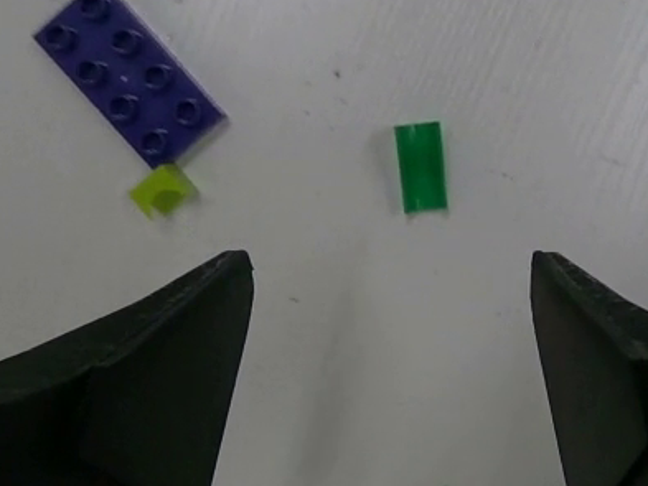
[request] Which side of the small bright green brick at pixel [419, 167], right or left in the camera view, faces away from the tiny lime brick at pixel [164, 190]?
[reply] right
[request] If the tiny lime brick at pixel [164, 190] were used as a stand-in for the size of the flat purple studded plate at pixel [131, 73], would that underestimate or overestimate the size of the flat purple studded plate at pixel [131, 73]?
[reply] underestimate
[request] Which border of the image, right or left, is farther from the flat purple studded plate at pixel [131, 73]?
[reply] right
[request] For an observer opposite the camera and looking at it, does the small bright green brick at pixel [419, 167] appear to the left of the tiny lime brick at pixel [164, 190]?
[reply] yes
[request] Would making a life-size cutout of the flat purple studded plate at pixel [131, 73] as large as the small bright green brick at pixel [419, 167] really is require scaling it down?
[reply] yes
